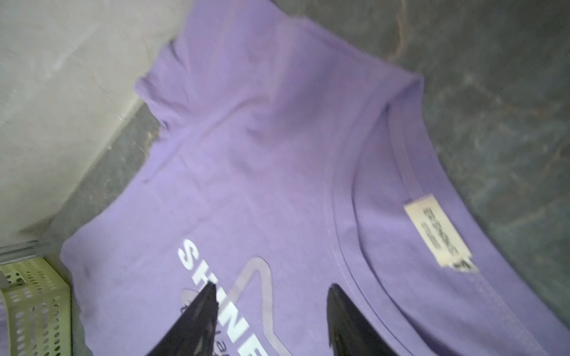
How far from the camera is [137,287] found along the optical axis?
0.961ft

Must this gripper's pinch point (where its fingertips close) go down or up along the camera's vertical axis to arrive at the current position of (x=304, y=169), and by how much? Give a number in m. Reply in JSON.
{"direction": "up", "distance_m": 0.057}

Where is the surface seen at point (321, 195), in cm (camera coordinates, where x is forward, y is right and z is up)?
(15.8, 3.8, -1.3)

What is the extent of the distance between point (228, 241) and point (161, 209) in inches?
4.46

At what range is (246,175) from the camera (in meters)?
0.191

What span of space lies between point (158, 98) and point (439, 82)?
28.0cm

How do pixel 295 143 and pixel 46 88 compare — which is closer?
pixel 295 143

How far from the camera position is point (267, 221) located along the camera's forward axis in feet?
0.599

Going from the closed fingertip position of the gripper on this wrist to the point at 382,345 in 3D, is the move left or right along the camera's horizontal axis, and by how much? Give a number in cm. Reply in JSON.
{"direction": "right", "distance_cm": 3.3}

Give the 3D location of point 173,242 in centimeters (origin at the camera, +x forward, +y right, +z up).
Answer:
(24.9, -12.4, -7.5)

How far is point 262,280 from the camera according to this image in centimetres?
18.8

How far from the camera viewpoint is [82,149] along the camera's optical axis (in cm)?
34.2

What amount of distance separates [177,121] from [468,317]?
29.2 centimetres

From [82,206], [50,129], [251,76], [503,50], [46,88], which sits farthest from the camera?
[82,206]

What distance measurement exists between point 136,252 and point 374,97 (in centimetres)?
34.5

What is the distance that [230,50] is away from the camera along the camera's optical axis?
7.65 inches

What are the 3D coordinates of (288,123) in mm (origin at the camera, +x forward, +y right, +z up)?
(168, 13, 43)

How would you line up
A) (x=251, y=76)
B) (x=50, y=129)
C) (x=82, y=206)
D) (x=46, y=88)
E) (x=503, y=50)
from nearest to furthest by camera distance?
(x=503, y=50) < (x=251, y=76) < (x=46, y=88) < (x=50, y=129) < (x=82, y=206)

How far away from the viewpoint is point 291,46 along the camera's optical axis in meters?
0.164

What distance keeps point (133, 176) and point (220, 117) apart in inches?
6.93

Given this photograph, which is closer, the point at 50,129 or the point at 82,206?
the point at 50,129

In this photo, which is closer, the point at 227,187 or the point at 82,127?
the point at 227,187

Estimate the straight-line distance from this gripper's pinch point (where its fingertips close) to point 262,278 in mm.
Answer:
100

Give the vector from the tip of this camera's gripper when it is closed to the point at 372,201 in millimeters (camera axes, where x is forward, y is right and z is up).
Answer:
(46, 71, 35)

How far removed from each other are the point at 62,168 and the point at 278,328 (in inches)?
17.86

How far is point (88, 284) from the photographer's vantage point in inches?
14.85

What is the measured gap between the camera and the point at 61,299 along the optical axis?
0.409 meters
